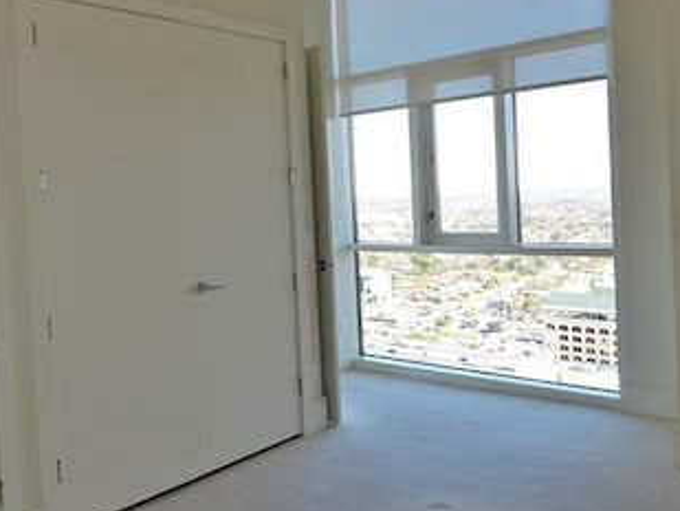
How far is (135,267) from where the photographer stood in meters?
3.23

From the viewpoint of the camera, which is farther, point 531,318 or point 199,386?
point 531,318

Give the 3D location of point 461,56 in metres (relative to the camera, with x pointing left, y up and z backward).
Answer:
(-0.79, 1.29, -4.51)

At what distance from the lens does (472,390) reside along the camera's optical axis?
4.81m

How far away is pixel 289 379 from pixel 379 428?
0.59 m

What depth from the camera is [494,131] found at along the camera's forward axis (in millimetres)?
4516

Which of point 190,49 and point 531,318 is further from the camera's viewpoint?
point 531,318

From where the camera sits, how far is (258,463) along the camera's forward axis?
146 inches

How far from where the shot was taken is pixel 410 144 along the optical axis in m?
5.00

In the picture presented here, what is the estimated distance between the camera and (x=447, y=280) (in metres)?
5.07

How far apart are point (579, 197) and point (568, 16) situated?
107 centimetres

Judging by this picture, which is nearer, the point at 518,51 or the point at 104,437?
the point at 104,437

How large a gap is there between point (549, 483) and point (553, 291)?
1.56 metres

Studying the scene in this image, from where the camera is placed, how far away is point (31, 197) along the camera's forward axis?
2835mm

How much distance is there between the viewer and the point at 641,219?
398 cm

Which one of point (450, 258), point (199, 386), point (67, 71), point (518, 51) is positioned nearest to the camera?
point (67, 71)

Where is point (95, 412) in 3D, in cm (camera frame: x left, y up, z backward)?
(101, -65, -312)

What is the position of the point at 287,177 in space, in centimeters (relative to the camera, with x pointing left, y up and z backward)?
(29, 44, -393)

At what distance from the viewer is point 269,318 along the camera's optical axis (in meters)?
3.89

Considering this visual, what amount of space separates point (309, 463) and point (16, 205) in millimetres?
1848

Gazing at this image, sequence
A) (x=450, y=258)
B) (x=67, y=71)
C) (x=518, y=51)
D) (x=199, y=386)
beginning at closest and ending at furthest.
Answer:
(x=67, y=71) < (x=199, y=386) < (x=518, y=51) < (x=450, y=258)

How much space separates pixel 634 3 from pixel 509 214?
146 centimetres

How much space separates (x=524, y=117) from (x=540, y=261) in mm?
916
